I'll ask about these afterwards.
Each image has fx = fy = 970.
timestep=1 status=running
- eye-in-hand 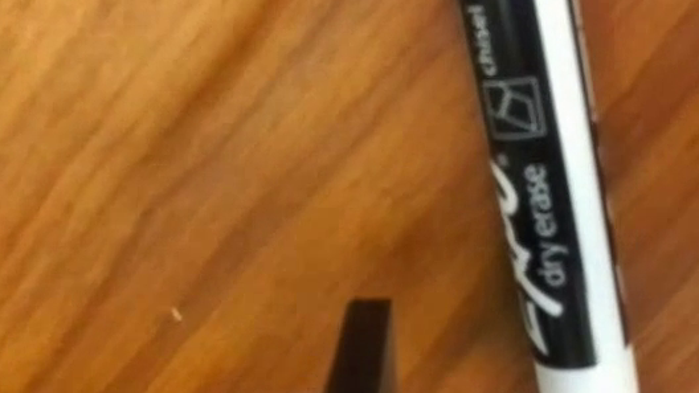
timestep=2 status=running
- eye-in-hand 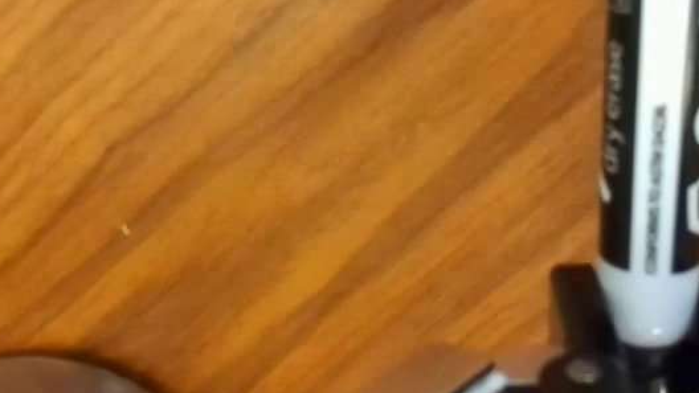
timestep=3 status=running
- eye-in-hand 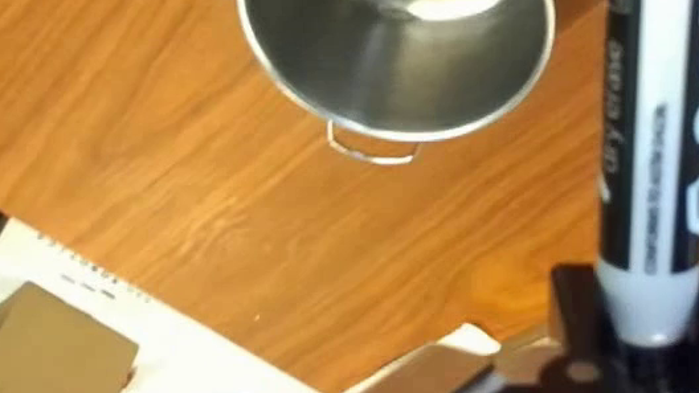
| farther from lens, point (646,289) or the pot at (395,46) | The pot at (395,46). |
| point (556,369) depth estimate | 12.5 cm. |
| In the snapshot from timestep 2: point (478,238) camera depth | 21.6 cm. |
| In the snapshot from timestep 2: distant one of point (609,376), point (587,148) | Point (587,148). |
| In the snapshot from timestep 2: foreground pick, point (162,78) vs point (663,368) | Point (663,368). |
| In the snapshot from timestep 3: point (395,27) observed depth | 36.5 cm. |
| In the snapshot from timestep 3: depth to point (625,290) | 14.4 cm. |
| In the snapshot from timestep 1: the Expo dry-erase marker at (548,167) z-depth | 14.8 cm. |
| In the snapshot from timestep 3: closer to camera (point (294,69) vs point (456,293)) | Point (294,69). |
